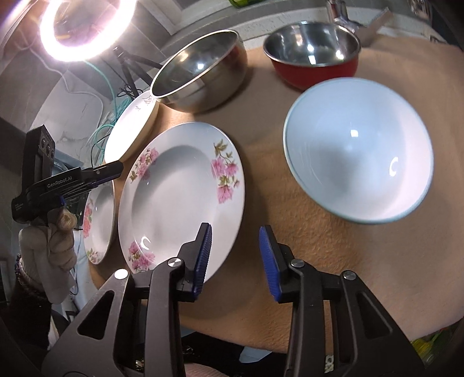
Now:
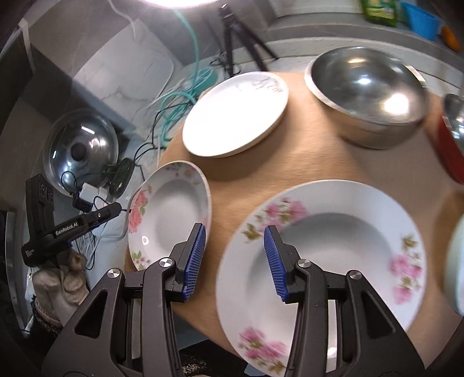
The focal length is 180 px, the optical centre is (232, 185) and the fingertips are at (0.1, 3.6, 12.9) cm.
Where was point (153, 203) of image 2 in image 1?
[95, 212]
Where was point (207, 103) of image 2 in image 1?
[119, 126]
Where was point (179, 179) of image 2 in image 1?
[105, 187]
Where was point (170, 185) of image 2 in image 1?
[102, 194]
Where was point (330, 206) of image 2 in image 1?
[169, 144]
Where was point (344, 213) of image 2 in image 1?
[177, 145]
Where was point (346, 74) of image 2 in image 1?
[186, 66]
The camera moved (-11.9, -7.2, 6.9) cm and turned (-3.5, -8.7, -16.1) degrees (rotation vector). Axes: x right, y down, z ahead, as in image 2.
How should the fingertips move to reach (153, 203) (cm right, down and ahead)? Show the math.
Match in image 1: (95, 212)
Lens distortion: too large to triangulate
Depth ≈ 28.0 cm
Right of the camera ≈ -13.4 cm
Down from the camera ≈ 3.1 cm
Offset = (right, down, depth) − fingertips = (-13.4, 3.1, 28.0) − (0.1, 3.6, 12.9) = (-13.5, -0.5, 15.1) cm
Between the fingers? no
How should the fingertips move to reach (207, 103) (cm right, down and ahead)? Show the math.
Match in image 1: (119, 126)
Lens distortion: too large to triangulate
Depth ≈ 30.9 cm
Right of the camera ≈ -4.8 cm
Down from the camera ≈ -15.2 cm
Offset = (right, down, depth) − fingertips = (-4.8, -15.2, 30.9) − (0.1, 3.6, 12.9) = (-4.9, -18.8, 18.0) cm
Between the fingers? no
